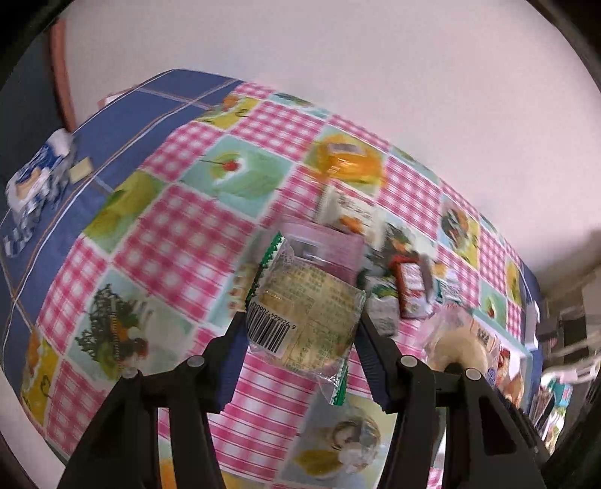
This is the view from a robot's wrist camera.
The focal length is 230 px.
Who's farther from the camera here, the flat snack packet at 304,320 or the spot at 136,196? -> the spot at 136,196
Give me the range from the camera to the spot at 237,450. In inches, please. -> 6.0 in
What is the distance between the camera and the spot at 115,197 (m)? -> 0.218 m
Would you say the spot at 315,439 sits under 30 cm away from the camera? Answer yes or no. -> yes
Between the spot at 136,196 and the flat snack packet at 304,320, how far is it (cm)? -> 26.0 cm
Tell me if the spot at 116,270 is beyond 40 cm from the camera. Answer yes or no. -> no
